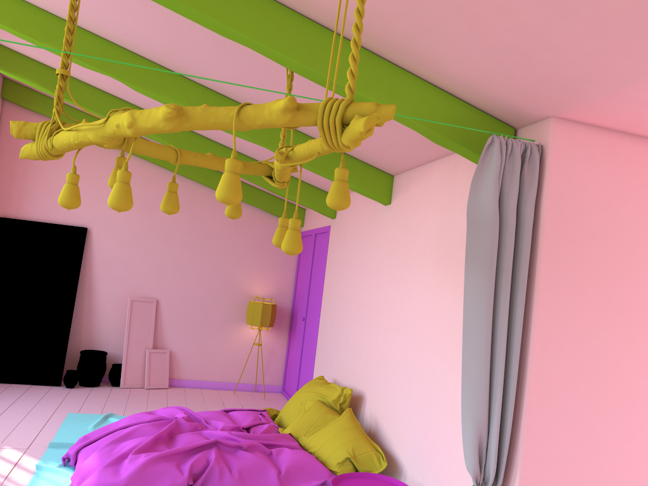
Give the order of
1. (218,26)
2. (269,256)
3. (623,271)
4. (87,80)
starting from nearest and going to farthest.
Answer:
(218,26), (623,271), (87,80), (269,256)

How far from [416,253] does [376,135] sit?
104 cm

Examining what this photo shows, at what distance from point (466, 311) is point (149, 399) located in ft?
18.1

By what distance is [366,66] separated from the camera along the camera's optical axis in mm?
3287

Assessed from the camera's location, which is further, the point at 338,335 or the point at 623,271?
the point at 338,335

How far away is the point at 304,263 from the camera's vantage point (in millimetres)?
8586

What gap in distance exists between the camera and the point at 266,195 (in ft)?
28.7

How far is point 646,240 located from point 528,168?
88 cm

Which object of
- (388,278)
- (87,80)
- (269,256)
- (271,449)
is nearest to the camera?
(271,449)

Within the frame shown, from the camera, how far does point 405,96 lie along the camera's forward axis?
3.35 metres

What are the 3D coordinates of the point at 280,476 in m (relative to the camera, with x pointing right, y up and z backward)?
(-0.33, -1.76, -4.34)

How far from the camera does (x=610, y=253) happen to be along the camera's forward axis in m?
3.33

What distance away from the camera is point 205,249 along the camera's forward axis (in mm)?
8601

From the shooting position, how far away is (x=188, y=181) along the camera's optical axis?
8552mm

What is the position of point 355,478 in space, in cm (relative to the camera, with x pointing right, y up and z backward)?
(23, -168, -411)

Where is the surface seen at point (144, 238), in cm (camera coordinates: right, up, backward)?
(-267, 16, -836)

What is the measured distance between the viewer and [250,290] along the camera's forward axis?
8778mm

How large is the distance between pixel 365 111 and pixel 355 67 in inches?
7.9

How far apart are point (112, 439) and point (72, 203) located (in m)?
2.72

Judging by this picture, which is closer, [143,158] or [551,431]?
[551,431]

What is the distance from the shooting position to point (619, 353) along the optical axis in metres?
3.33

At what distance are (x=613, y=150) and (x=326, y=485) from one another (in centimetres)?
315

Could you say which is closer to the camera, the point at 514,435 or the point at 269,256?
the point at 514,435
